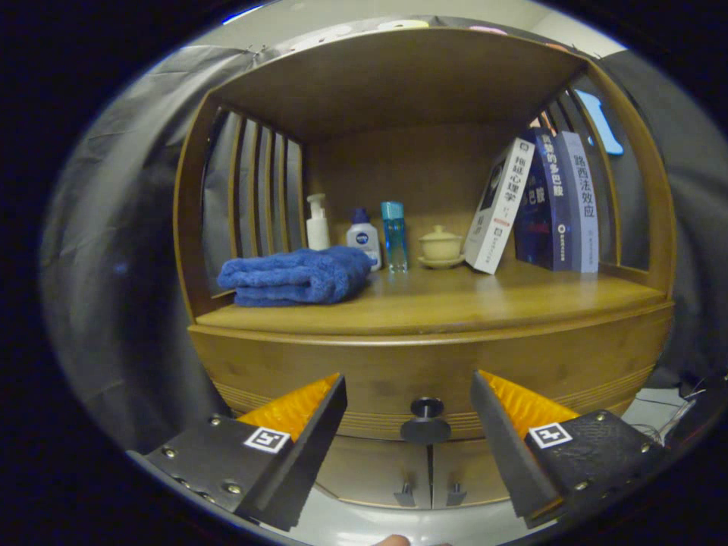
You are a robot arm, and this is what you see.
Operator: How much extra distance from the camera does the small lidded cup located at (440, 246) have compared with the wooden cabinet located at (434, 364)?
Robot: 9.0 in
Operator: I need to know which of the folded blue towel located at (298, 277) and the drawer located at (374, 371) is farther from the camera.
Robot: The folded blue towel
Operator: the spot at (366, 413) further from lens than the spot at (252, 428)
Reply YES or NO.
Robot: YES
